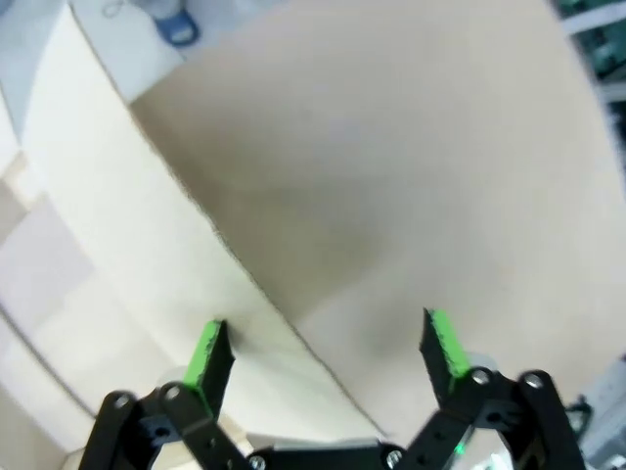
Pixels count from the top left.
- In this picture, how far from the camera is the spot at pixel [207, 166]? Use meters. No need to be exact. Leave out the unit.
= 0.28
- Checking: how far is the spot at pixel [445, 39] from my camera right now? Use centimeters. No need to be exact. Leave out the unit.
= 27
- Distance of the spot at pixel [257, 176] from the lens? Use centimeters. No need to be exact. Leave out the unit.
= 29
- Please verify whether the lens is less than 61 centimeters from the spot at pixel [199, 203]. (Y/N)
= Y.
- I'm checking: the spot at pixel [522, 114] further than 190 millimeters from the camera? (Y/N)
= Y.
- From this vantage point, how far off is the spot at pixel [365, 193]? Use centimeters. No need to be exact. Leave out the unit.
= 30
